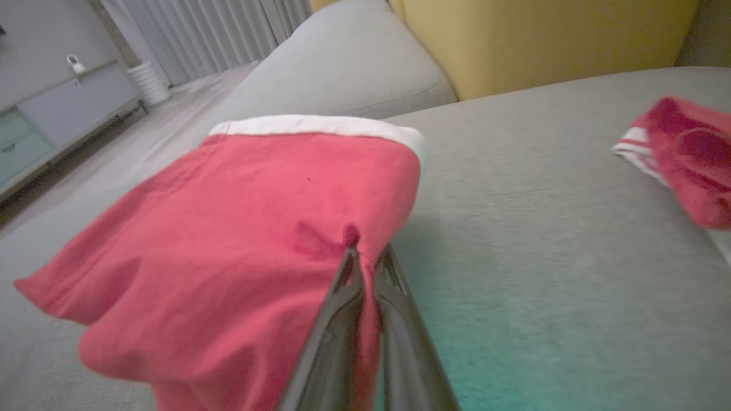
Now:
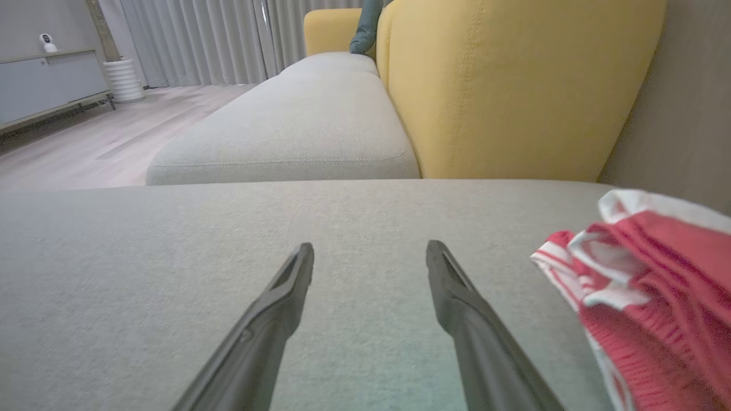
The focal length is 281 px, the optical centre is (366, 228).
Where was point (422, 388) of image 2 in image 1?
[509, 297]
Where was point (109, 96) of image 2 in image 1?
[141, 102]
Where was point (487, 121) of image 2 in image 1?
[531, 18]
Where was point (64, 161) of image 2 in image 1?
[118, 170]
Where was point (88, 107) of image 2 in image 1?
[125, 117]
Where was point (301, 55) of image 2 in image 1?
[308, 12]
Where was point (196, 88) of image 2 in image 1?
[215, 76]
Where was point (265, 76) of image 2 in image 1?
[276, 45]
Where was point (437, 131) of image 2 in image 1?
[473, 46]
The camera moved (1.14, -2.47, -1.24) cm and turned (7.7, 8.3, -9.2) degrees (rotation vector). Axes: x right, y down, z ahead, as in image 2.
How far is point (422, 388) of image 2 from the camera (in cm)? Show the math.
In image 1: (509, 297)
Lens distortion: small
Without the rotation = (509, 297) rotated by (-7.7, -8.3, 9.2) degrees = (451, 352)
Parallax in y = 352 - 388 = -36 px
Pixels from centre = 352 - 228 = 124 px
Depth = (focal length × move down - pixels from centre × move ahead) / parallax = (281 × (-2.47) - 124 × (-1.24)) / (-36) = (-694.07 - (-153.76)) / (-36) = -540.31 / (-36) = 15.0 cm
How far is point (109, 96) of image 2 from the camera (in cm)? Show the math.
In image 1: (141, 102)
Lens distortion: too large to triangulate
Depth ≈ 244.7 cm
